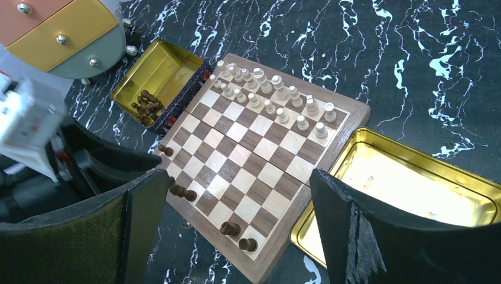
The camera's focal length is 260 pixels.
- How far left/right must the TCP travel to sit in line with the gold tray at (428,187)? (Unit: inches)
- 8.9 inches right
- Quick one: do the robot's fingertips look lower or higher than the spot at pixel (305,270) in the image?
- higher
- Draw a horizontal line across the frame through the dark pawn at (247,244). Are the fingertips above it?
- yes
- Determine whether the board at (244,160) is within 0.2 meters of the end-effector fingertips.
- no
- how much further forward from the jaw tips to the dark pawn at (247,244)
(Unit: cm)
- 2.7 centimeters
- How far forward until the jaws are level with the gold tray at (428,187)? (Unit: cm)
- 7.4 centimeters
